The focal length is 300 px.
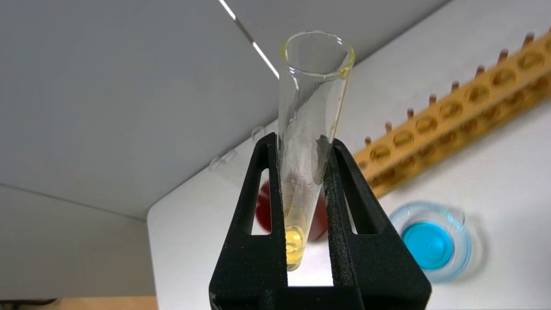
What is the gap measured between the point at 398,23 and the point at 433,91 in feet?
0.458

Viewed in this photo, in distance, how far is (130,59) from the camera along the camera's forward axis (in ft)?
1.222

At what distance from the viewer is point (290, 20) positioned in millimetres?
414

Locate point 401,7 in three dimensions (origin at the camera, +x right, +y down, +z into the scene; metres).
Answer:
(0.199, -0.232, 0.461)

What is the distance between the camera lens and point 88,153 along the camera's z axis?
455 mm

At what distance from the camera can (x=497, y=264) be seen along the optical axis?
1.049ft

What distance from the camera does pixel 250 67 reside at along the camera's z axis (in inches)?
17.82

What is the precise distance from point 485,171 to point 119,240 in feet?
2.325

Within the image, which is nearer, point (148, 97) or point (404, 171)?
point (404, 171)

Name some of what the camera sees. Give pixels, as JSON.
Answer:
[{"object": "tube", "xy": [309, 106]}]

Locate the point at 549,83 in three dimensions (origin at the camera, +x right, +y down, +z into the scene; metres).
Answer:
(0.328, -0.085, 0.349)

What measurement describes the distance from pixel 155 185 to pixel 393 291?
57.0 cm

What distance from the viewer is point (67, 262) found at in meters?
0.659

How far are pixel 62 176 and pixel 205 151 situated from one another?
230mm

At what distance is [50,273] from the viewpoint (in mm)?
665

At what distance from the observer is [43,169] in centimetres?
44.4

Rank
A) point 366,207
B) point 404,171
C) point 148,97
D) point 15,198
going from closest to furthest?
point 366,207 → point 404,171 → point 148,97 → point 15,198

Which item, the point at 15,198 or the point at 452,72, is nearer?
the point at 452,72
